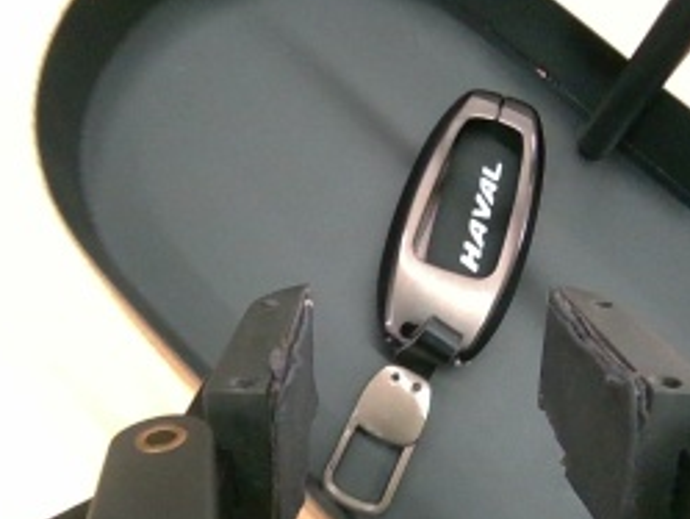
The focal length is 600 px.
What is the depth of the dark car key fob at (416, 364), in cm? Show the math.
Physical size ~ 13.5 cm
Edges: (368, 511), (506, 98)
Size in the image = sqrt((506 - 368)**2 + (511 - 98)**2) = 435 px
Depth = focal length * physical size / size in the image = 600 * 13.5 / 435 = 18.6 cm
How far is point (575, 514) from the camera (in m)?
0.175
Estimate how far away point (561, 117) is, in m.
0.208
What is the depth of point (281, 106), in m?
0.210
